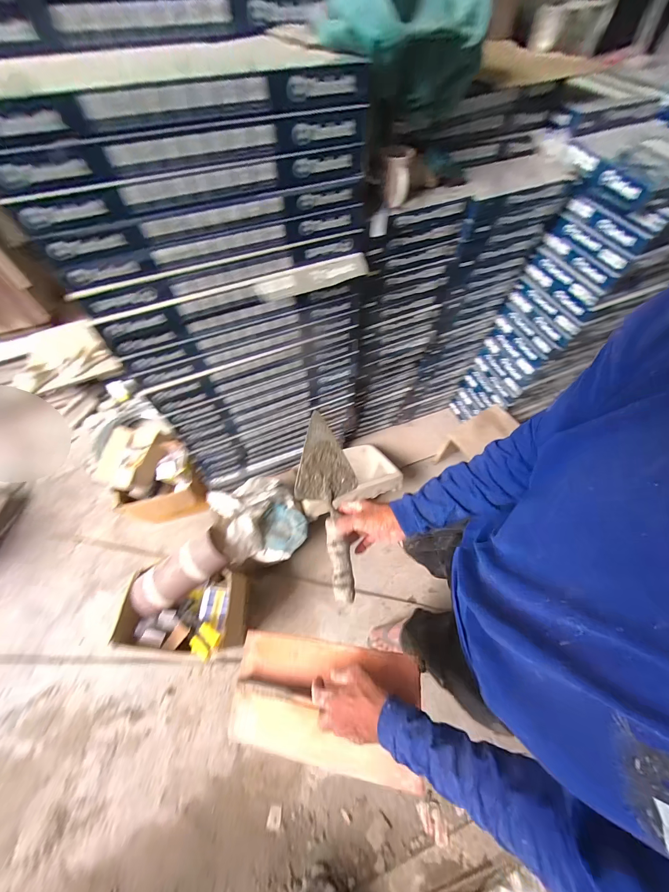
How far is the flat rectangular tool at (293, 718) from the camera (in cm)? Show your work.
Opposite edges: (229, 738), (425, 782)
Actual size across the view: about 33.1 cm
Size in pixels = sqrt((425 - 229)^2 + (782 - 738)^2) = 201 px
Focal length: about 320 px
Distance = focal length * actual size / size in pixels = 320 * 33.1 / 201 = 52.7 cm
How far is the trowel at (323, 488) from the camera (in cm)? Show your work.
Opposite edges: (314, 411), (348, 604)
Actual size across the view: about 34.7 cm
Size in pixels = sqrt((348 - 314)^2 + (604 - 411)^2) = 196 px
Distance = focal length * actual size / size in pixels = 320 * 34.7 / 196 = 56.7 cm
